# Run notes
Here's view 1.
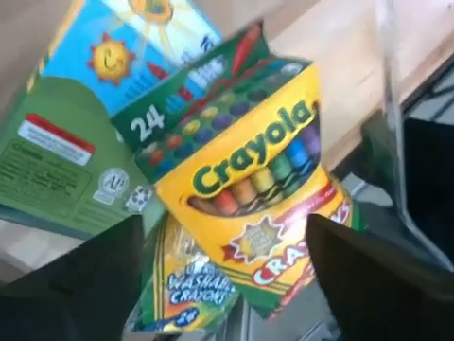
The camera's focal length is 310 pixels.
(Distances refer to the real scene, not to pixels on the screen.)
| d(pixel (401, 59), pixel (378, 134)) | 60 millimetres |
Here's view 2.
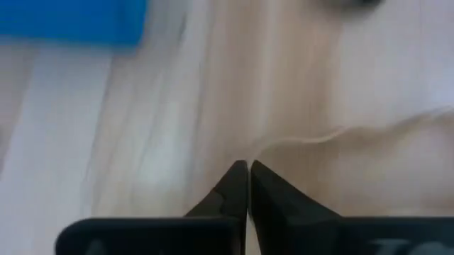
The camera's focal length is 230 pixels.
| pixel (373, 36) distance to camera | 145 millimetres |
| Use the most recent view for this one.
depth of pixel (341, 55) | 142 millimetres |
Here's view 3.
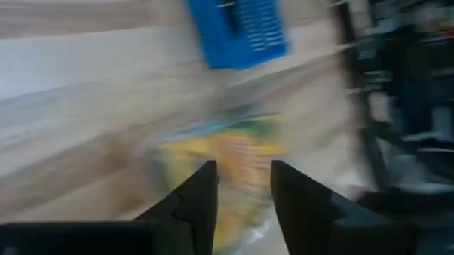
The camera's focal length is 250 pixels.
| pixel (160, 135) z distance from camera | 264 millimetres |
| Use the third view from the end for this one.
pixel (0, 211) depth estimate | 127 millimetres |
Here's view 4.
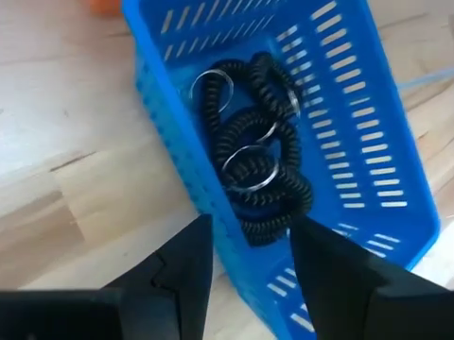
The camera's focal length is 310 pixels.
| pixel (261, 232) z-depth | 151 millimetres |
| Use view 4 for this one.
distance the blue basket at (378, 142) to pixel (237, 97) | 80 millimetres |
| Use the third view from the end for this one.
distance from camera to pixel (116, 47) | 135 millimetres |
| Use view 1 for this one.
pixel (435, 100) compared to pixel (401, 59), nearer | pixel (401, 59) |
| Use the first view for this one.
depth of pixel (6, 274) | 144 millimetres |
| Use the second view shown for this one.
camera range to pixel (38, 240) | 116 millimetres |
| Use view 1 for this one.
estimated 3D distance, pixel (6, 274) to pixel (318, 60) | 217 millimetres |
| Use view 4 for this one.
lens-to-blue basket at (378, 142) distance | 166 millimetres |
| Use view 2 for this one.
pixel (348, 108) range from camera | 136 millimetres |
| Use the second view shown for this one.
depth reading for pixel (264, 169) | 93 millimetres |
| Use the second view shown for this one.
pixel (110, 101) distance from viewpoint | 131 millimetres |
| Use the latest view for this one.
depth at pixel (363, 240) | 176 millimetres |
